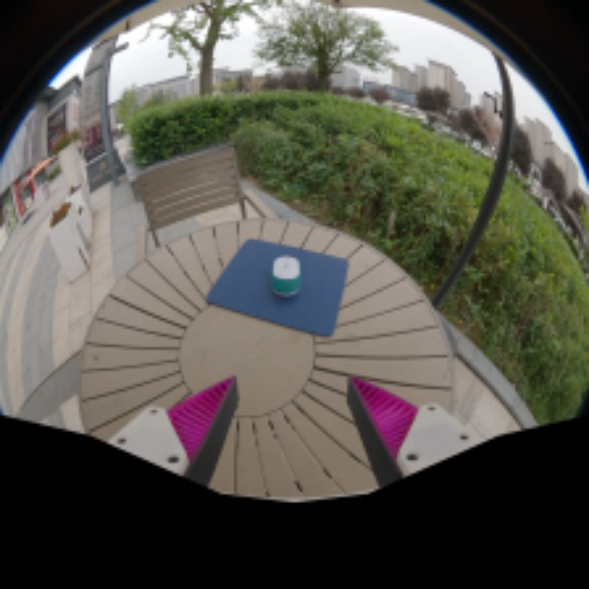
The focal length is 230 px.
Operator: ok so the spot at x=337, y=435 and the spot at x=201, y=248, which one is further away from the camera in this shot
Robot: The spot at x=201, y=248
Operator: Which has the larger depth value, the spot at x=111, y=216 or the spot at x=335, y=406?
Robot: The spot at x=111, y=216
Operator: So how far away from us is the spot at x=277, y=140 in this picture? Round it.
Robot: About 7 feet
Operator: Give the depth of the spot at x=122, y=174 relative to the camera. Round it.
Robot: About 10 feet
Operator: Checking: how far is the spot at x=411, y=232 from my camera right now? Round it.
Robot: About 5 feet
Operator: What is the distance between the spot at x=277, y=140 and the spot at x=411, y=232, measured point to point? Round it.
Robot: About 5 feet
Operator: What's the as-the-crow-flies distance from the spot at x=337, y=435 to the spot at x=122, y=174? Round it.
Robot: About 17 feet
